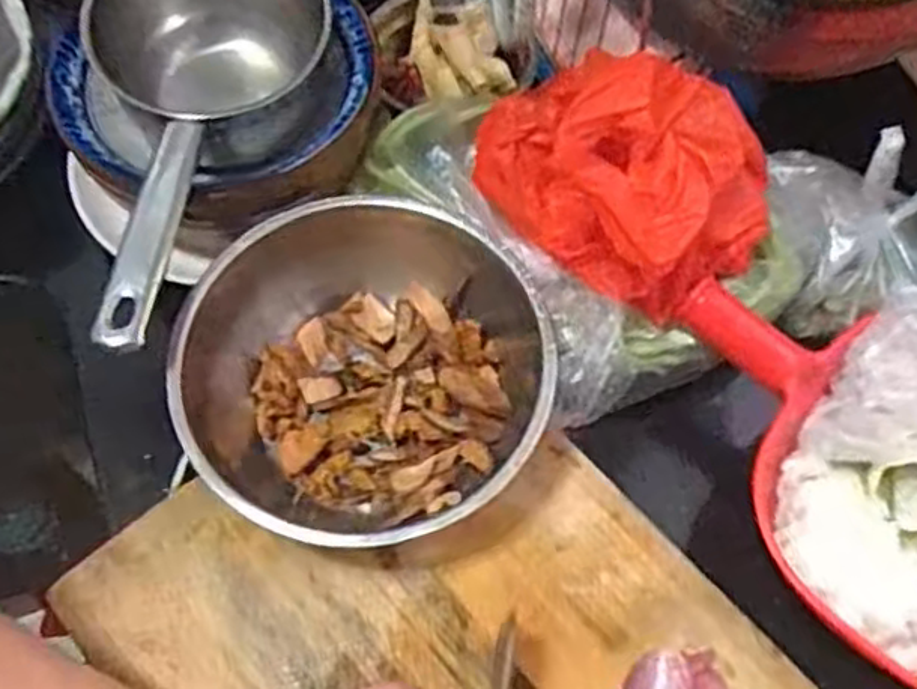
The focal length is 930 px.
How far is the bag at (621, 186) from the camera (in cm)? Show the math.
Edges: (507, 96), (743, 272)
True span ≈ 17.2 cm
Span in pixels = √((743 − 507)² + (272 − 96)²) = 294 px
Distance = focal length × true span / span in pixels = 930 × 17.2 / 294 = 54.4 cm
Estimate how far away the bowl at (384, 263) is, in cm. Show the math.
Edges: (166, 372), (557, 372)
True span ≈ 23.3 cm
Span in pixels = 557 − 166 = 391 px
Distance = focal length × true span / span in pixels = 930 × 23.3 / 391 = 55.4 cm
